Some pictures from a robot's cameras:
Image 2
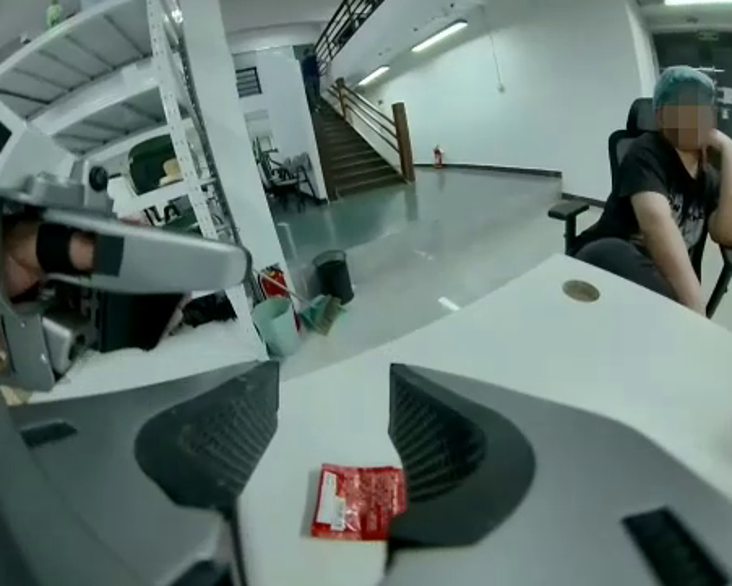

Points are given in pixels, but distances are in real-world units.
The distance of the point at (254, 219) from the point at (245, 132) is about 1.6 ft.
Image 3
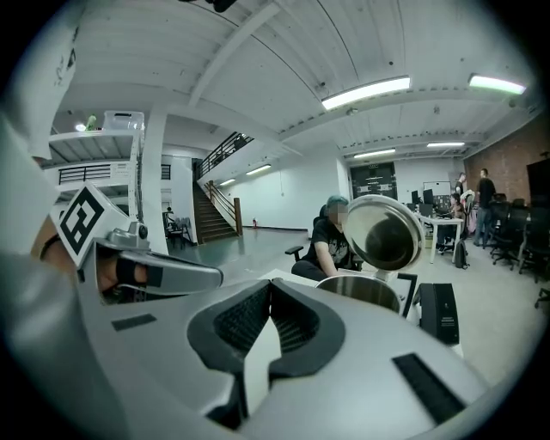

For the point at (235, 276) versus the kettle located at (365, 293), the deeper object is the point at (235, 276).
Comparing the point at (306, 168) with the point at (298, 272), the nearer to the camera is the point at (298, 272).
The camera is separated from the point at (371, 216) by 0.5 ft.
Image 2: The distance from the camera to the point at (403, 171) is 11.6 ft.
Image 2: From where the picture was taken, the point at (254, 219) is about 4.0 ft away.
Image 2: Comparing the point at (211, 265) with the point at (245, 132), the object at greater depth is the point at (245, 132).
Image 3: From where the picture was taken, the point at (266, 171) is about 15.7 ft away.
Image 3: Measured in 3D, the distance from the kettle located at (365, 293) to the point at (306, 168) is 13.2 ft.
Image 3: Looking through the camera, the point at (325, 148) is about 10.8 ft away.
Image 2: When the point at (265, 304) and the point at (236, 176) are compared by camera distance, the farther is the point at (265, 304).
